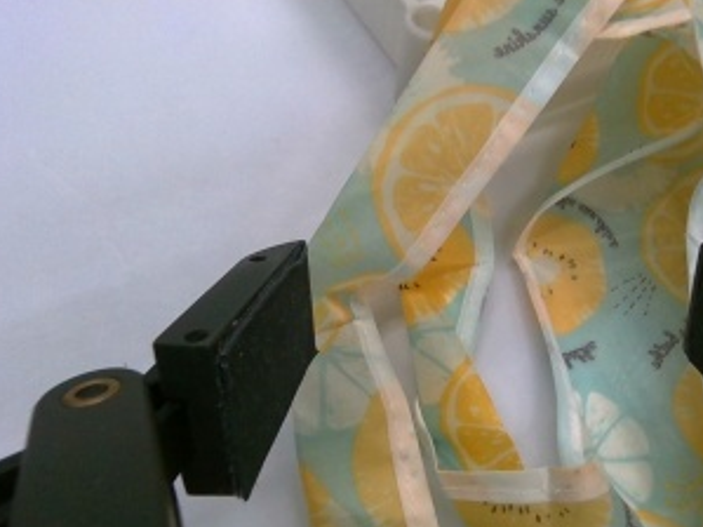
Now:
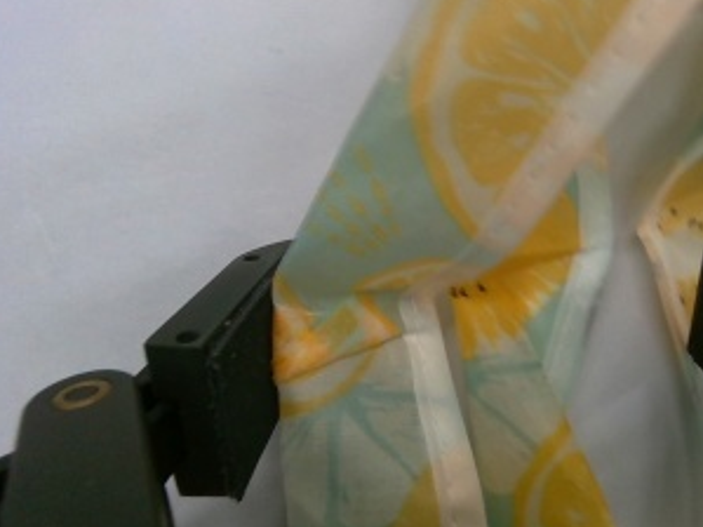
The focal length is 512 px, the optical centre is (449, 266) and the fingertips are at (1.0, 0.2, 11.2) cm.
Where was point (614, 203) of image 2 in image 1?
[495, 237]
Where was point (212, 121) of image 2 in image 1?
[233, 186]
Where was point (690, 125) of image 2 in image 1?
[542, 193]
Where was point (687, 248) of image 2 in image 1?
[544, 265]
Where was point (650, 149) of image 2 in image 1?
[515, 203]
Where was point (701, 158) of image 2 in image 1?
[546, 212]
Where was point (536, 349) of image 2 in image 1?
[451, 320]
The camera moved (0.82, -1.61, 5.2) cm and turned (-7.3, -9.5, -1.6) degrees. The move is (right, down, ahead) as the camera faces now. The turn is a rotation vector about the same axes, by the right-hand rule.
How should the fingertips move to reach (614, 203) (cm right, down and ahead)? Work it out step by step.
Match in image 1: (495, 237)
Lens distortion: small
With the camera's turn undone = (495, 237) rotated by (7.3, 9.5, 1.6) degrees = (586, 171)
Parallax in y = 171 - 203 = -32 px
Pixels from centre = 171 - 266 = -95 px
Depth = (focal length * move down - pixels from centre * move ahead) / parallax = (512 * (-1.61) - (-95) * 5.2) / (-32) = (-824.32 - (-494)) / (-32) = -330.32 / (-32) = 10.3 cm
Right of the camera = (x - centre x) * depth / focal length = (614 - 449) * 10.3 / 512 = 3.3 cm
Down from the camera = (y - centre y) * depth / focal length = (203 - 266) * 10.3 / 512 = -1.3 cm
From the fingertips = (right, down, depth) - fingertips = (3.3, -1.3, 10.3) - (1.0, 0.2, 11.2) = (2.3, -1.5, -0.9) cm
If I closed now, would that point be between the fingertips? maybe
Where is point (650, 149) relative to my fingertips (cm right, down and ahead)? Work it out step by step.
Match in image 1: (515, 203)
Lens distortion: small
With the camera's turn undone = (515, 203) rotated by (7.3, 9.5, 1.6) degrees = (610, 135)
Parallax in x = 610 - 650 = -40 px
Pixels from centre = 610 - 449 = 161 px
Depth = (focal length * move right - pixels from centre * move ahead) / parallax = (512 * 0.82 - 161 * 5.2) / (-40) = (419.84 - 837.2) / (-40) = -417.36 / (-40) = 10.4 cm
Right of the camera = (x - centre x) * depth / focal length = (650 - 449) * 10.4 / 512 = 4.1 cm
Down from the camera = (y - centre y) * depth / focal length = (149 - 266) * 10.4 / 512 = -2.4 cm
From the fingertips = (right, down, depth) - fingertips = (4.1, -2.4, 10.4) - (1.0, 0.2, 11.2) = (3.1, -2.6, -0.8) cm
If I closed now, would that point be between the fingertips? no
